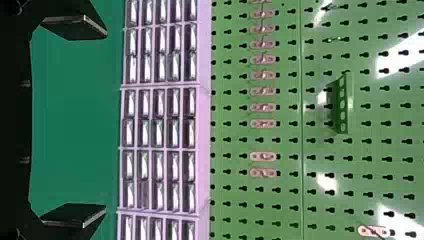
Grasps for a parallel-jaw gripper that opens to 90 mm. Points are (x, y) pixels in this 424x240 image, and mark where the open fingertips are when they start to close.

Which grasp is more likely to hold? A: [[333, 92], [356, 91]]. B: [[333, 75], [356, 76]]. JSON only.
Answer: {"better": "A", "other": "off_balance"}

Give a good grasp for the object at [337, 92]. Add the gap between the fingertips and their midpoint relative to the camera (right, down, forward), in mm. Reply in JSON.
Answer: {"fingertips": [[330, 98], [358, 116]], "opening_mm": 83, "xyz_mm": [354, -40, 577]}

